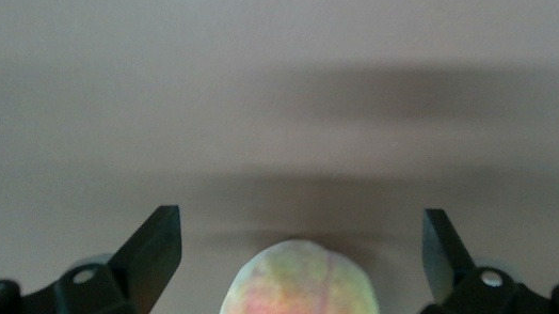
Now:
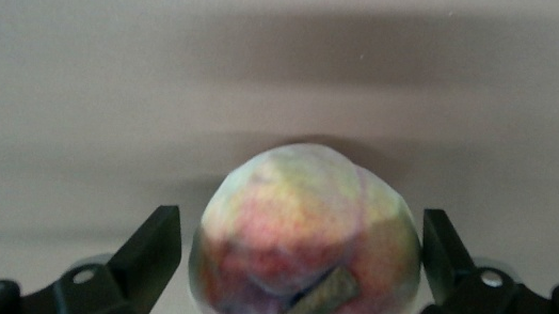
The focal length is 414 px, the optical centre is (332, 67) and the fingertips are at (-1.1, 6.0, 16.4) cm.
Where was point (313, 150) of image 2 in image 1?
[295, 246]
